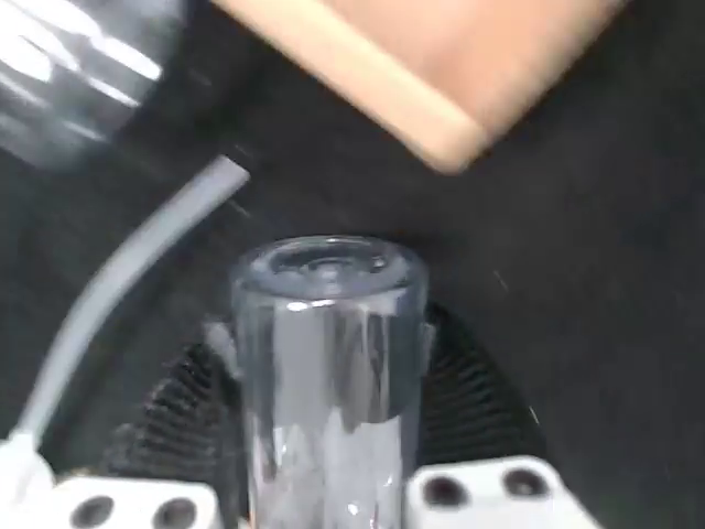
From the camera, how far is the surface at x=529, y=187? (Unit: mm)
126 millimeters
what is distance of the cardboard box located at x=440, y=77 to the camera
(Unit: mm)
113 millimeters
The surface at x=648, y=507 is further than the surface at x=261, y=81 by how much? (Unit: mm)
47 millimeters
